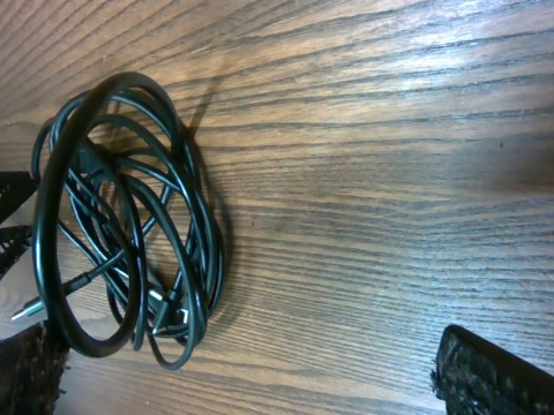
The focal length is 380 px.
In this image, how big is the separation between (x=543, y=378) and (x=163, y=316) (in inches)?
7.27

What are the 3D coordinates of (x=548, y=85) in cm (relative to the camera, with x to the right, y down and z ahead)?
(7.7, -3.5, 10.9)

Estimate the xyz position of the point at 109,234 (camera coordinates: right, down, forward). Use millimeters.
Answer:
(-100, 16, 218)

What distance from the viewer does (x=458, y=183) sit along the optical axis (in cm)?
12.9

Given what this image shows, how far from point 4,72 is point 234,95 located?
0.660ft

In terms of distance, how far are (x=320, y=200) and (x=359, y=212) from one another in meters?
0.017

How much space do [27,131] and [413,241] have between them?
27.1 cm

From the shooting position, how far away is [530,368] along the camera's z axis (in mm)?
73

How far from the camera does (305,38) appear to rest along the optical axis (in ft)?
0.456

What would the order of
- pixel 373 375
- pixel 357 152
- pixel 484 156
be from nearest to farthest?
pixel 484 156 → pixel 357 152 → pixel 373 375

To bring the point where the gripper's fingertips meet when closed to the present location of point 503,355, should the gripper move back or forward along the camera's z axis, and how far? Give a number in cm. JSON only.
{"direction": "back", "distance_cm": 1.8}

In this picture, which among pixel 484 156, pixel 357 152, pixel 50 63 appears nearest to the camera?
pixel 484 156

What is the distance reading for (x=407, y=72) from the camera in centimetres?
12.6

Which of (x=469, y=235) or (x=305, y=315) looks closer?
(x=469, y=235)

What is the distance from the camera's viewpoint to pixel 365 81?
0.134 m

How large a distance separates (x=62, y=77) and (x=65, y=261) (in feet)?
0.502

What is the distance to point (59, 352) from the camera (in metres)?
0.088

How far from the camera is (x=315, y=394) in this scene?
200 mm

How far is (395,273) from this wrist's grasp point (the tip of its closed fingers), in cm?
7.8

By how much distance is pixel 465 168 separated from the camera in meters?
0.127

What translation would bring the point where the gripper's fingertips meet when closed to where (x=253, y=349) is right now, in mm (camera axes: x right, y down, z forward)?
(-9, 47, 119)

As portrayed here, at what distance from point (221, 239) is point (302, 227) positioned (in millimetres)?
48

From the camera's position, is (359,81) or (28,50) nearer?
(359,81)

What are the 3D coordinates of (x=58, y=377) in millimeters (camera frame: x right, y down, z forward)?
(-53, 41, 87)

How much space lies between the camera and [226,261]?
0.656ft

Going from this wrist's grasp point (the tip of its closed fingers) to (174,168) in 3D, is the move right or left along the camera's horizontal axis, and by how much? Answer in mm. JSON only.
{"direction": "left", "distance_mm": 44}

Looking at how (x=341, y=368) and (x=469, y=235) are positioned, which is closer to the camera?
(x=469, y=235)
